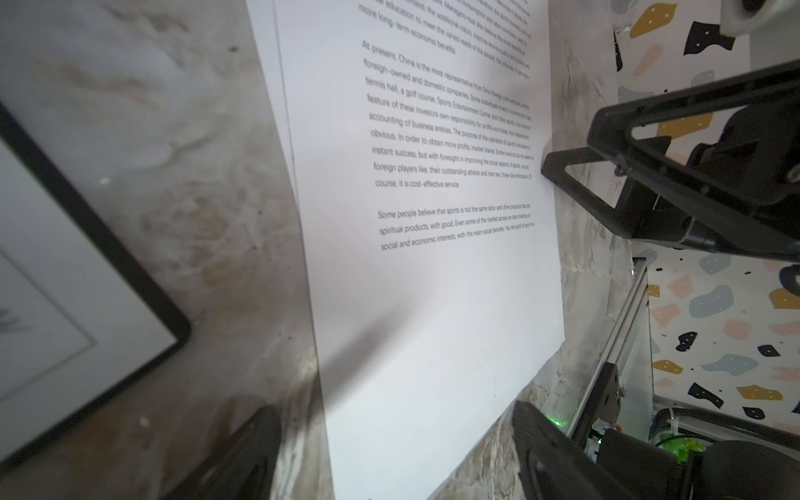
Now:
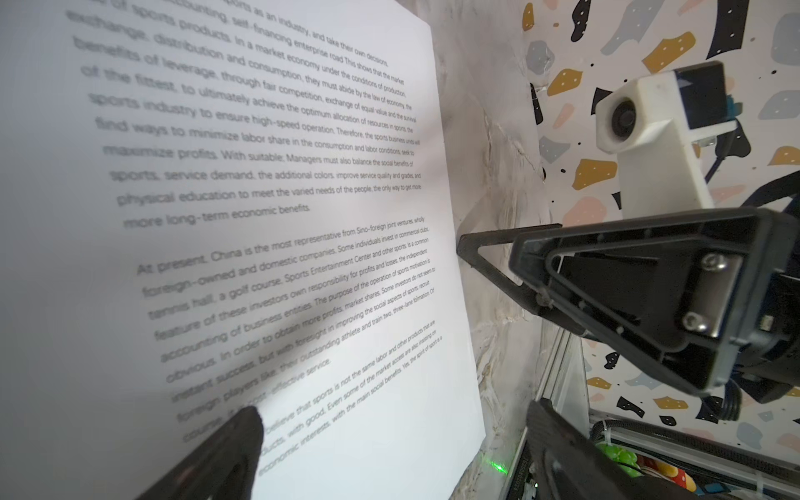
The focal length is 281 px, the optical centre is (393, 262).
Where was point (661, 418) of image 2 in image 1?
[745, 409]
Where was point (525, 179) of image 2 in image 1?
hidden
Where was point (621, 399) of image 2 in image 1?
[695, 386]
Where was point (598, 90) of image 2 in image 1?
[696, 24]
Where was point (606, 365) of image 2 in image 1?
[679, 347]
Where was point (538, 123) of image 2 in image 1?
[618, 69]
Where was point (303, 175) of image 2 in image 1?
[406, 63]
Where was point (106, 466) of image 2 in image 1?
[261, 272]
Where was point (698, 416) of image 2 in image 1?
[795, 410]
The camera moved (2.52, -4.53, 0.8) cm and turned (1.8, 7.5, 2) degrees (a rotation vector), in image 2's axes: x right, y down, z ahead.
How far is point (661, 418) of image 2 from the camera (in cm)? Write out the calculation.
In image 1: (745, 409)
Lens distortion: small, but non-square pixels can throw off triangulation
Depth by eye ≈ 50.0 cm
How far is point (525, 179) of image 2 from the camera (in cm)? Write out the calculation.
In image 1: hidden, so can't triangulate
Depth by eye ≈ 32.0 cm
